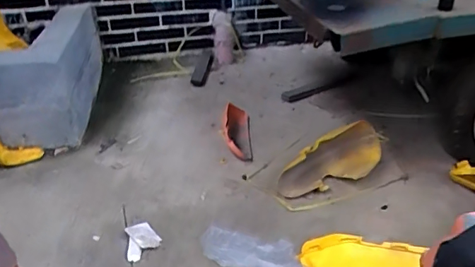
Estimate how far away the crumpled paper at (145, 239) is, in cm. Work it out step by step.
Edges: (136, 224), (136, 261)
Physical size ≈ 9.6 cm
Apparent size = 261 - 224 = 37 px
Focal length ≈ 460 px
Distance from the camera = focal length · physical size / apparent size = 460 · 9.6 / 37 = 119.4 cm
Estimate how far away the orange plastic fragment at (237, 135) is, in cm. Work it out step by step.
Edges: (234, 104), (238, 158)
Physical size ≈ 18.5 cm
Apparent size = √((238 - 234)² + (158 - 104)²) = 54 px
Distance from the camera = focal length · physical size / apparent size = 460 · 18.5 / 54 = 157.6 cm
